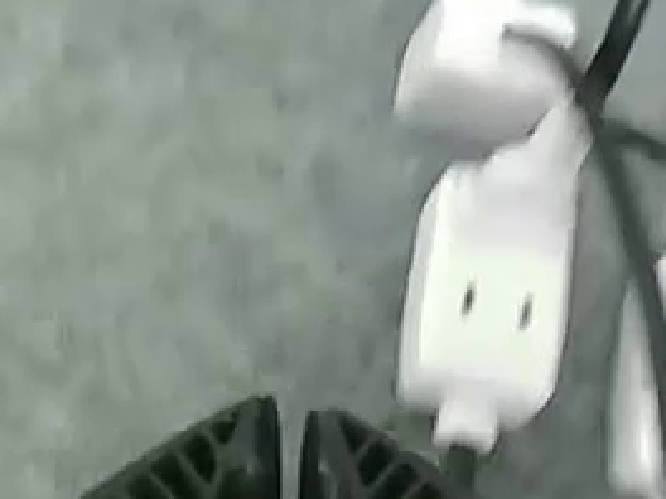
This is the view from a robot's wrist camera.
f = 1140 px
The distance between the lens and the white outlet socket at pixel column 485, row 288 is 9.0 inches.
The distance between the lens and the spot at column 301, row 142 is 10.1 inches.
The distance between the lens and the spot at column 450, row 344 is 8.8 inches.
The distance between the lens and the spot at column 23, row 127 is 9.6 inches.
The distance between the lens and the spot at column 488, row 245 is 9.1 inches.
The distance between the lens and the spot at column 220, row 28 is 10.4 inches.
